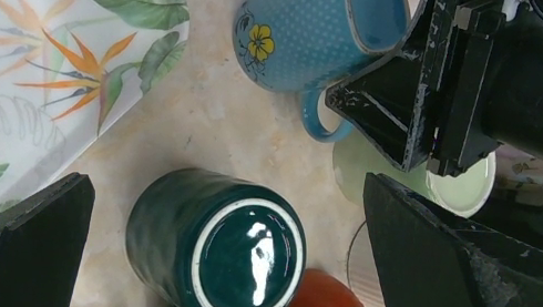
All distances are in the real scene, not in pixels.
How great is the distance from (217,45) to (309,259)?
183 mm

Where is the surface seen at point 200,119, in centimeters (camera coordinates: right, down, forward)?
(-5.1, -2.4, 33.4)

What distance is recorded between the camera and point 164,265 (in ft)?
0.84

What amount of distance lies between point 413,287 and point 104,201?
23.2cm

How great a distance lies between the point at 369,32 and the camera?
0.913ft

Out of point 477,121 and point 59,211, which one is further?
point 477,121

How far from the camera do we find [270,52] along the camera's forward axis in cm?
31.7

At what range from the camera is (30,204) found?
110mm

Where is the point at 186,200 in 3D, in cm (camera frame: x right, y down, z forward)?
(-4.8, 2.6, 26.6)

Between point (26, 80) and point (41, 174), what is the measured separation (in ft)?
0.18

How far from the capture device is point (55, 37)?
0.899 feet

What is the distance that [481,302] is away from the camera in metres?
0.09

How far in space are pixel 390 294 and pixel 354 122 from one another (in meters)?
0.18

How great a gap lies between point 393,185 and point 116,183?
0.22m

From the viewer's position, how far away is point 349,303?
1.155 ft

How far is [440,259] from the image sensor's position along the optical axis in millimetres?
102

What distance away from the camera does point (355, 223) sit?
415mm

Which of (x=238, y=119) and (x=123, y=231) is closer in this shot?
(x=123, y=231)

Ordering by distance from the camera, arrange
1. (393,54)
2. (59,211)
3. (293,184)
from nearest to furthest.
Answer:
(59,211)
(393,54)
(293,184)

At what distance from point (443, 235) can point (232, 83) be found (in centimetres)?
26.3

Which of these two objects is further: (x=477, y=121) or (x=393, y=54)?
(x=393, y=54)

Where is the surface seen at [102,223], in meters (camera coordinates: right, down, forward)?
(-0.109, 0.045, 0.301)

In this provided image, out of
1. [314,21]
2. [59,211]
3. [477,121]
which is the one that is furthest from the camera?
[314,21]
